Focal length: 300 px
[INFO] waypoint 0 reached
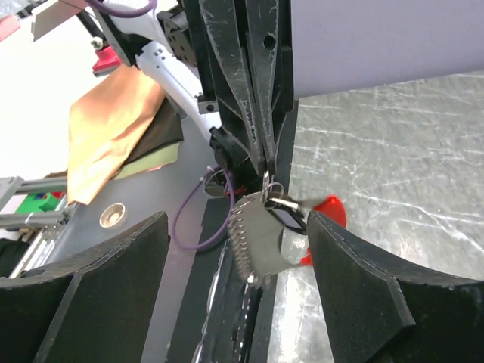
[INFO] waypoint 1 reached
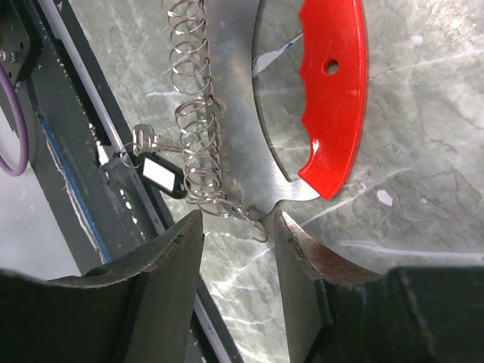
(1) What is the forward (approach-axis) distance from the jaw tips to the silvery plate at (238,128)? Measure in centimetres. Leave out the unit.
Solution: 4.8
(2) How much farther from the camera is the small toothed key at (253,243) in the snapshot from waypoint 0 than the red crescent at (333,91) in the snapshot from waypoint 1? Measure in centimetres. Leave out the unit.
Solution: 8.0
